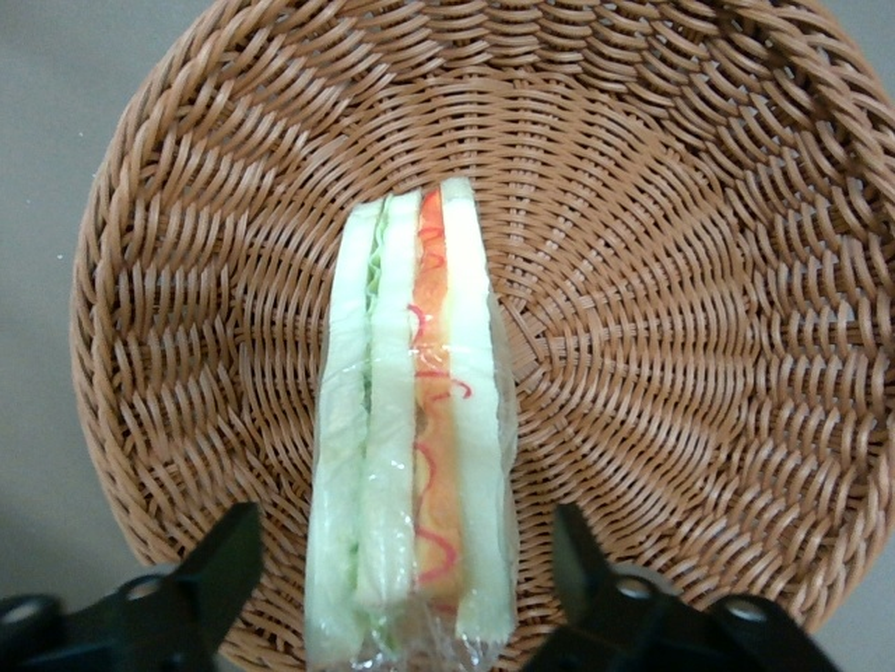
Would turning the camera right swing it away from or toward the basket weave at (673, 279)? Toward
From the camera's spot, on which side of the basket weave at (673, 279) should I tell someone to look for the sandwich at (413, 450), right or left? Left
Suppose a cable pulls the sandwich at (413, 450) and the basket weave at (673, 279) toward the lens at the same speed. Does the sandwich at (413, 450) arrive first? Yes
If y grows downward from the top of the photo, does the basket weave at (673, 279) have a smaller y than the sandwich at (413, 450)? Yes
